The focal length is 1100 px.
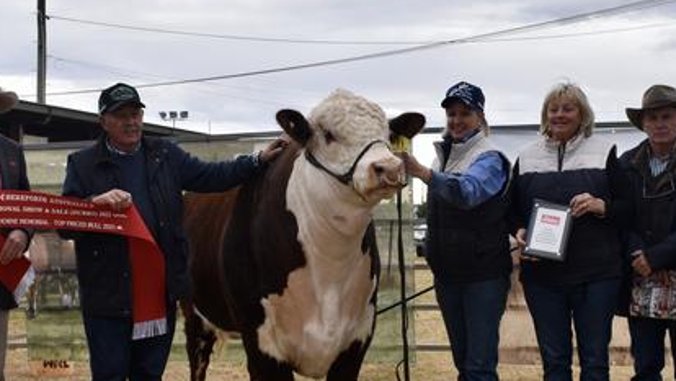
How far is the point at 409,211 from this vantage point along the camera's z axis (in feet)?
27.5

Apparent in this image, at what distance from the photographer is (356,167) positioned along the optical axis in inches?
193

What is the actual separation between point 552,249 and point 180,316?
4.24 metres

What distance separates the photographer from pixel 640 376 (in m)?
5.35

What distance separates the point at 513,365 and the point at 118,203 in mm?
4548

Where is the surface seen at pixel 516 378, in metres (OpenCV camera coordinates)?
(1.36, 1.43, 8.35)

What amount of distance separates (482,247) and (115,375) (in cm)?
182

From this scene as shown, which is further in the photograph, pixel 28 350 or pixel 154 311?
pixel 28 350

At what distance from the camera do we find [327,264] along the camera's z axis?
17.4ft

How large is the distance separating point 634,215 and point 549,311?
62 centimetres

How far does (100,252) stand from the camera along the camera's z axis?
5.17 metres

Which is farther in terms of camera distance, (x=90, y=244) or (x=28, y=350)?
(x=28, y=350)

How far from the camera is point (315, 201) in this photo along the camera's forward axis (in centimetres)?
523

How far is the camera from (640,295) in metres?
5.24

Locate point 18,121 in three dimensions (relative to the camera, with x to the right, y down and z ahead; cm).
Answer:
(-659, -142, 2303)

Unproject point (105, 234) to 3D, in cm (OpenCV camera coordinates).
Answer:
(-108, 20, 517)

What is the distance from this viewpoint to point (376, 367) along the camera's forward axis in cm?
886

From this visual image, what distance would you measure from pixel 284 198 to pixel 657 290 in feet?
6.10

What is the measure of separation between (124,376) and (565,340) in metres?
2.12

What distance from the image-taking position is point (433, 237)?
5347 millimetres
